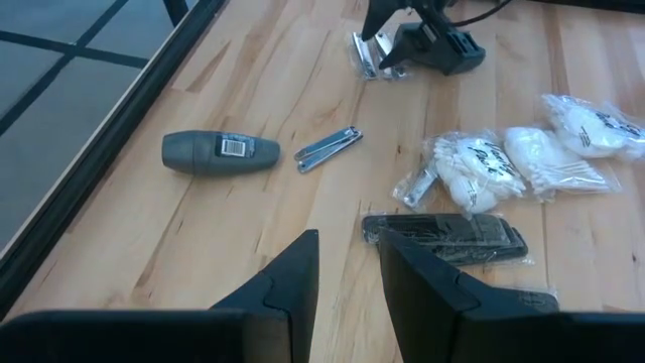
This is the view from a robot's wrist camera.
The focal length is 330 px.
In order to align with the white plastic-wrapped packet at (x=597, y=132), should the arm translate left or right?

right

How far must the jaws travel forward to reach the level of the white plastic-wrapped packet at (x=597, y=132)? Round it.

22 centimeters

